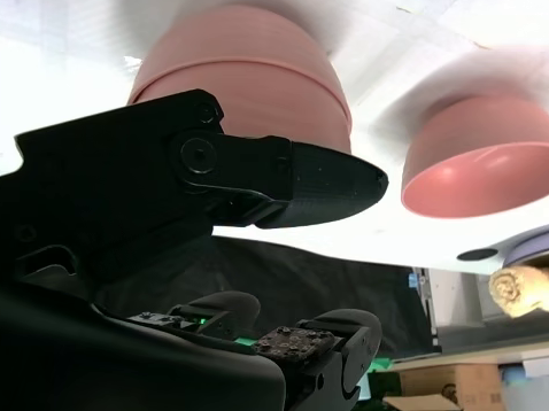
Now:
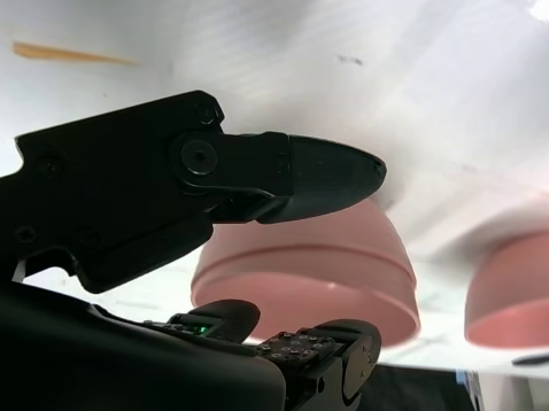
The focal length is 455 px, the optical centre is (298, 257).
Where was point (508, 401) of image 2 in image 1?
[459, 312]
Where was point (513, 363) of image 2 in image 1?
[459, 258]
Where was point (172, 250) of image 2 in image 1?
on the gripper
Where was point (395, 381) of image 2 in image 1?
[350, 281]
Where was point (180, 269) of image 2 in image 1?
hidden
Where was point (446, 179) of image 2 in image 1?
[380, 23]
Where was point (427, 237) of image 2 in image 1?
[367, 99]
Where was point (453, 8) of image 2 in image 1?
out of view
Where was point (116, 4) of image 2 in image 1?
out of view
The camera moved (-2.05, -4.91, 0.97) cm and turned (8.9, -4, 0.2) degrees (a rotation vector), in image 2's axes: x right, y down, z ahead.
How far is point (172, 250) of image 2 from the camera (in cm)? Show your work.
Match in image 1: it moves with the camera, so can't triangulate
Estimated depth ~ 8.8 cm
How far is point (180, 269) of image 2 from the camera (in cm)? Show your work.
Match in image 1: hidden, so can't triangulate
Estimated depth ~ 36.5 cm
